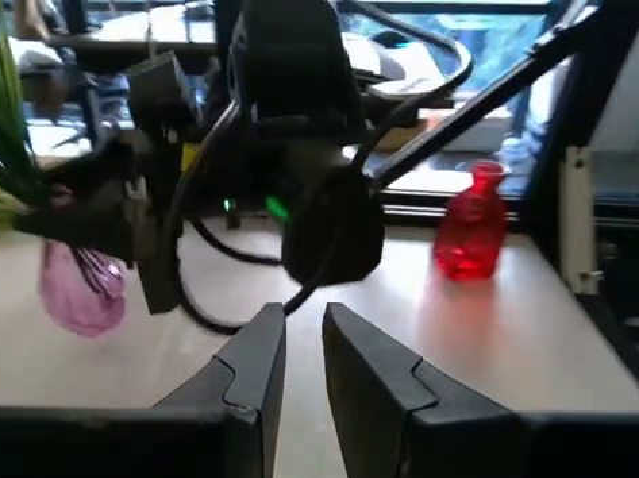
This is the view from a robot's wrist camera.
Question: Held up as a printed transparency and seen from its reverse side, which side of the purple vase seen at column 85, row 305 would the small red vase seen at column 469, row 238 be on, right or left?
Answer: left

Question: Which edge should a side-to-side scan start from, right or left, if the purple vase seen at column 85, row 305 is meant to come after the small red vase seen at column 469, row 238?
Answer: right

